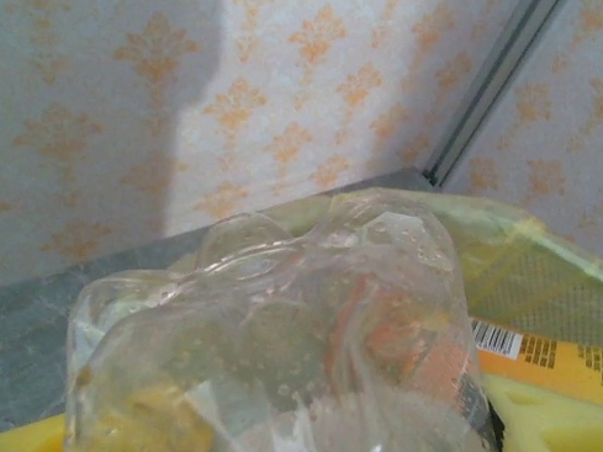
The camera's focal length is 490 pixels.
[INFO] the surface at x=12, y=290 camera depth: 443 millimeters
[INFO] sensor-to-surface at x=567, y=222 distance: 578 millimeters
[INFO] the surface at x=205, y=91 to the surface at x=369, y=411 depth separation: 331 millimeters
